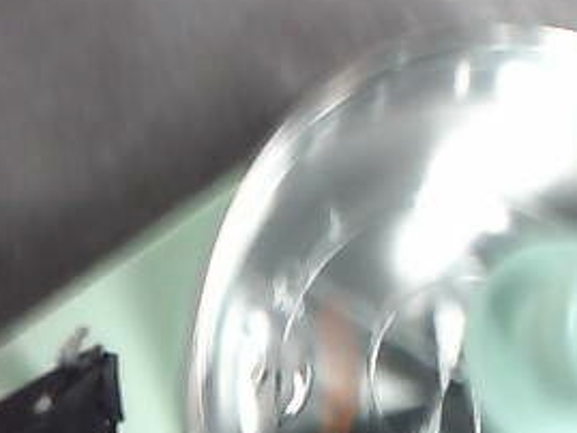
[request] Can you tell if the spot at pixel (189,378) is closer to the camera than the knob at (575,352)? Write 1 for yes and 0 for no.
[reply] 0
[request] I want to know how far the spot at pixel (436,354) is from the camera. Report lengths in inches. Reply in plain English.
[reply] The distance between the lens and the spot at pixel (436,354) is 9.0 in.
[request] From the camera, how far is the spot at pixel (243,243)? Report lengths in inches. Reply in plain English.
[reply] From where the picture was taken, the spot at pixel (243,243) is about 8.5 in away.
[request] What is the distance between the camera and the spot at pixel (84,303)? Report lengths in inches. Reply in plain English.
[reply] Along the camera's viewing axis, the spot at pixel (84,303) is 11.6 in out.
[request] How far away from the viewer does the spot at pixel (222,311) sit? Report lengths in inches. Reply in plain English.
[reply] The estimated depth of the spot at pixel (222,311) from the camera is 8.4 in.
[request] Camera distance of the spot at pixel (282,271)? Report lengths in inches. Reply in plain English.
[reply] The distance from the camera to the spot at pixel (282,271) is 8.6 in.
